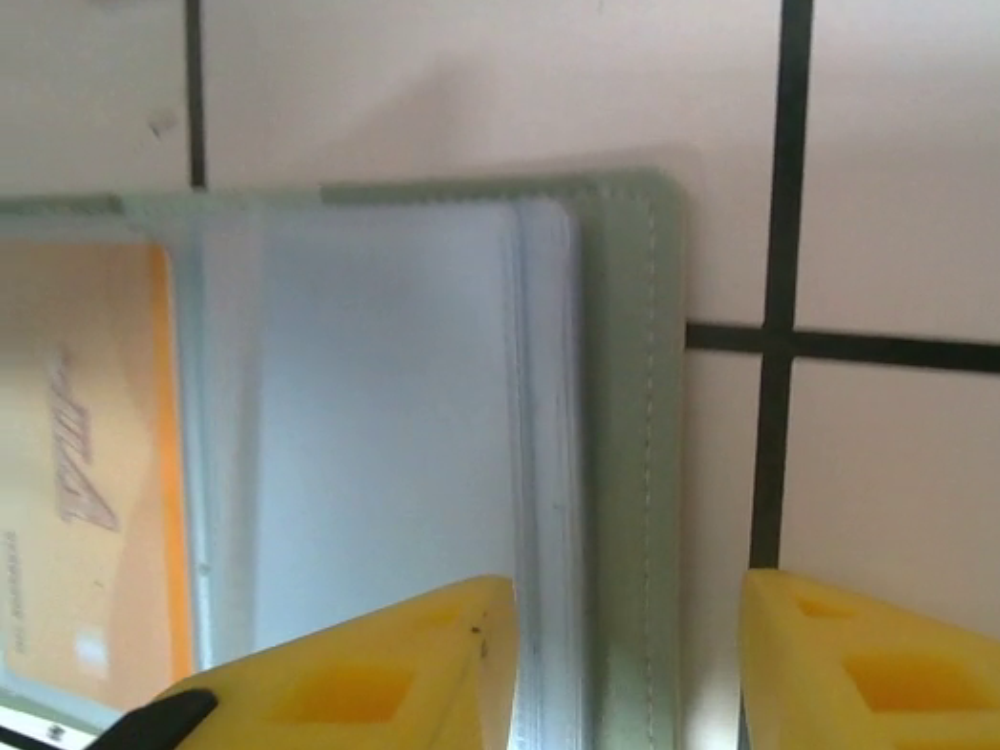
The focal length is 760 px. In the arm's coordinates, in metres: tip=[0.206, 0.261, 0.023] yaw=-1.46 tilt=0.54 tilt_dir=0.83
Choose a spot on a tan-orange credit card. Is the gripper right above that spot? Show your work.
Tan-orange credit card: pixel (96, 607)
Going straight down, the gripper lands at: (652, 584)
Gap right in the picture ~ -0.108 m
Gap up in the picture ~ -0.017 m
Picture right, in the arm's axes = (cos(yaw), sin(yaw)) = (cos(-1.46), sin(-1.46)) = (0.111, -0.994)
Picture up, in the arm's axes = (-sin(yaw), cos(yaw)) = (0.994, 0.111)
Move = gap right * picture right + gap up * picture up = -0.108 * (0.111, -0.994) + (-0.017) * (0.994, 0.111) = (-0.029, 0.105) m
Goal = tip + move = (0.206, 0.261) + (-0.029, 0.105) = (0.177, 0.366) m
Length of the move = sqrt((-0.029)**2 + 0.105**2) = 0.109 m
Lined up (within 0.02 m)? 0.109 >= 0.02, so no
